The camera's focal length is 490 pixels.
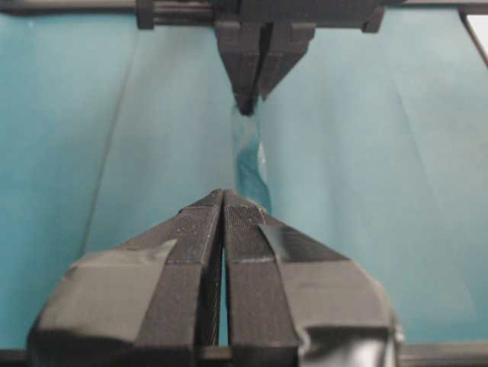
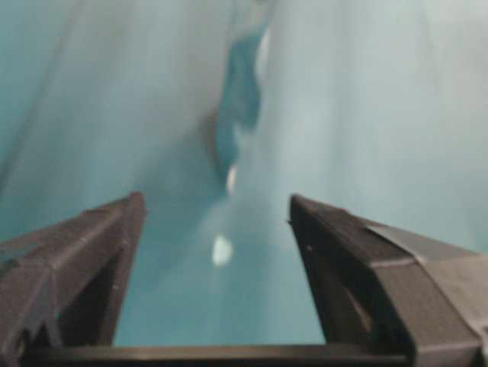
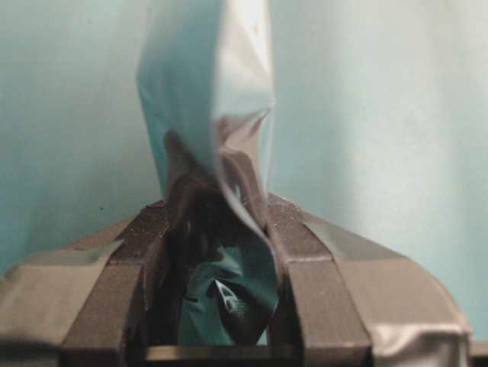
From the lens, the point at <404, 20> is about 7.8 inches away.
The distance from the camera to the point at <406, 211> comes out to 6.6 inches.
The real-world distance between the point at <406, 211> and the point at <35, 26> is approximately 6.1 inches.
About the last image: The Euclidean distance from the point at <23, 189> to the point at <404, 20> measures 6.3 inches.
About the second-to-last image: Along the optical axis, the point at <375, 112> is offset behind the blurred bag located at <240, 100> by 2.6 inches.
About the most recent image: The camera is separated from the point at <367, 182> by 6.7 inches.
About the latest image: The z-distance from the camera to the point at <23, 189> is 6.3 inches.
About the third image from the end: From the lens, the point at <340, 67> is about 23.8 inches away.
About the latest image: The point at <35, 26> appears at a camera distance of 7.3 inches.
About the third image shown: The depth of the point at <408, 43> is 7.6 inches.
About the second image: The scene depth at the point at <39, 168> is 12.6 inches.
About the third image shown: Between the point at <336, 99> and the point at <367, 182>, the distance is 1.4 inches.
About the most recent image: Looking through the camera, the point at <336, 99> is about 7.2 inches away.
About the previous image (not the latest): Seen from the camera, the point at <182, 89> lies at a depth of 14.8 inches.
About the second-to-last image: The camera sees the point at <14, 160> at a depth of 12.6 inches.
